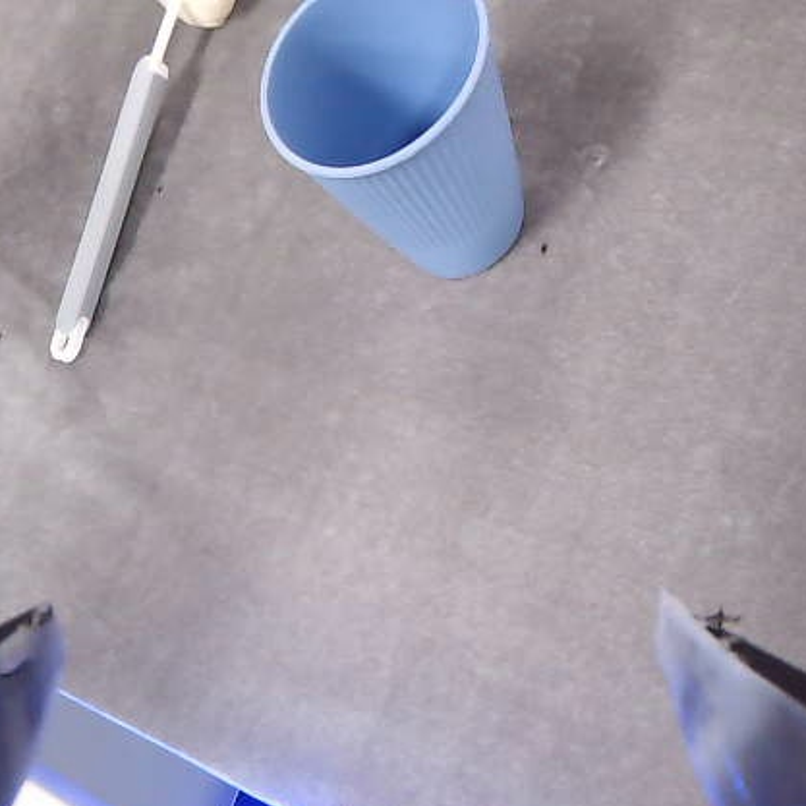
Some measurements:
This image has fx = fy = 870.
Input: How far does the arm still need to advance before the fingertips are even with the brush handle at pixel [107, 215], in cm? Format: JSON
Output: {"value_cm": 35.3}
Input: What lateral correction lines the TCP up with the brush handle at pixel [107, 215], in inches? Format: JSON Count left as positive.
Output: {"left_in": 5.3}
